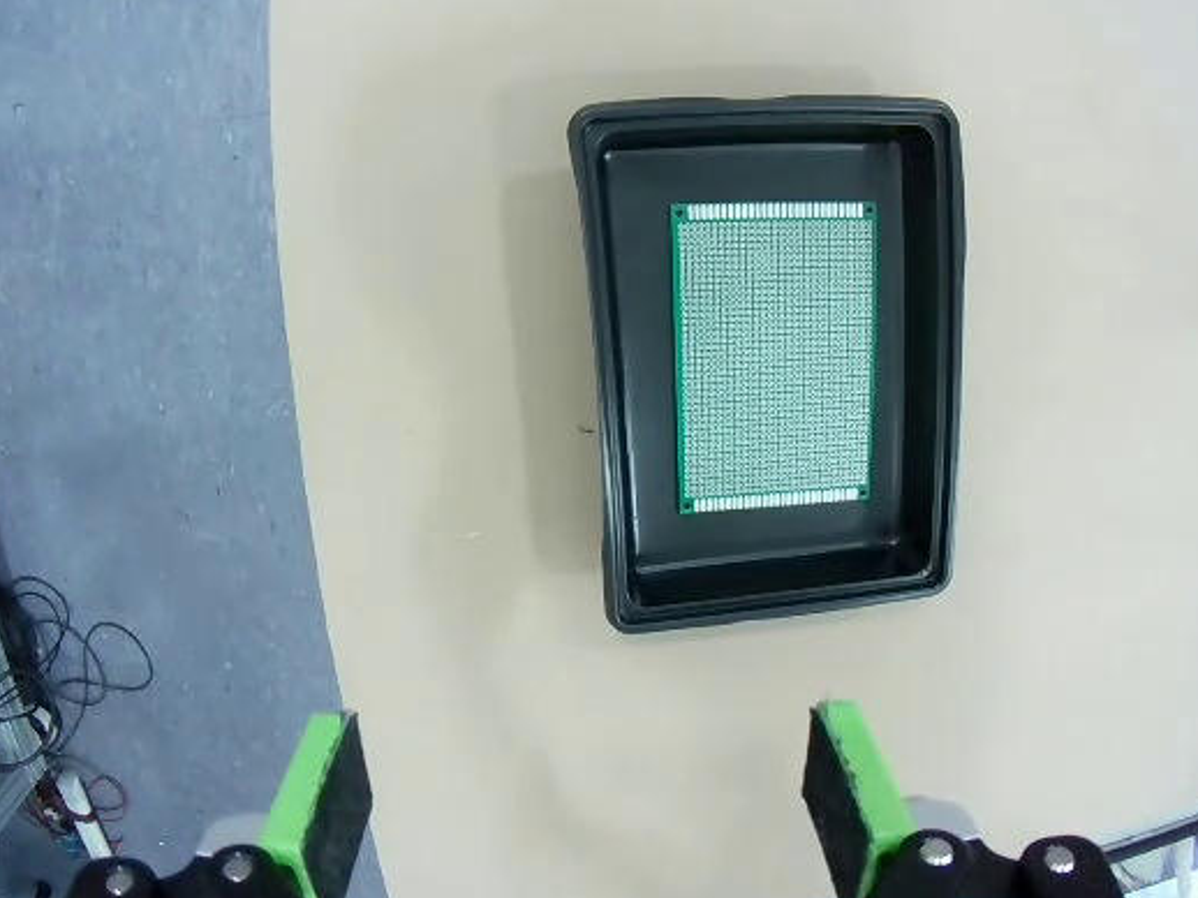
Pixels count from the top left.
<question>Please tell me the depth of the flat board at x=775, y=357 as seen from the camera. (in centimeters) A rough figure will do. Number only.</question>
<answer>31</answer>
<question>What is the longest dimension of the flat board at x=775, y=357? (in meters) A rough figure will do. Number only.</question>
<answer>0.12</answer>
